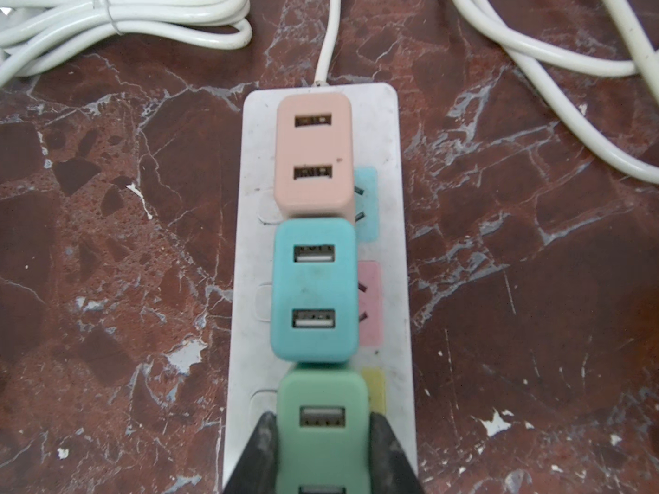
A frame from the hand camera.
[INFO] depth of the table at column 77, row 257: 0.180 m
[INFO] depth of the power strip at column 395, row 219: 0.143 m
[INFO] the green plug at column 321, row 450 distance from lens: 0.080 m
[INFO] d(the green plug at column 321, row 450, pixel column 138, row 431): 0.131 m
